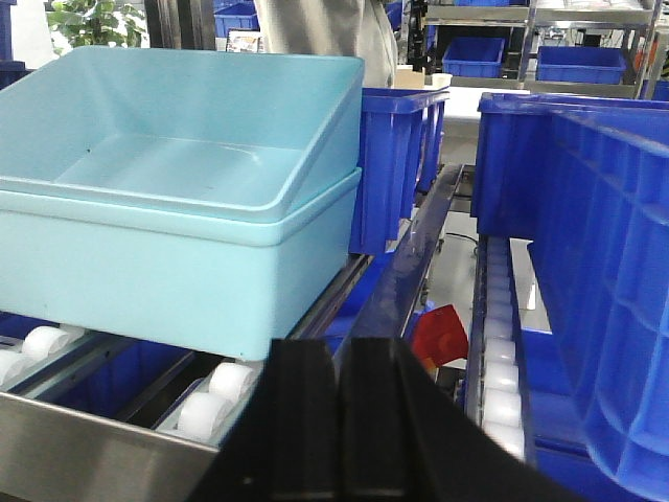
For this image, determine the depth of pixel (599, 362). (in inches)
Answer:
11.6 inches.
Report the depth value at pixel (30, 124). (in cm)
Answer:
48.7 centimetres.
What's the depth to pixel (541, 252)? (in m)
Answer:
0.555 metres.
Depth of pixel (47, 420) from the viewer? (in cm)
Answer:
26.1 centimetres.
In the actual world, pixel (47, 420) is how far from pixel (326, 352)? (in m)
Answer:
0.221 metres.
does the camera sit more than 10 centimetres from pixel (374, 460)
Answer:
No.
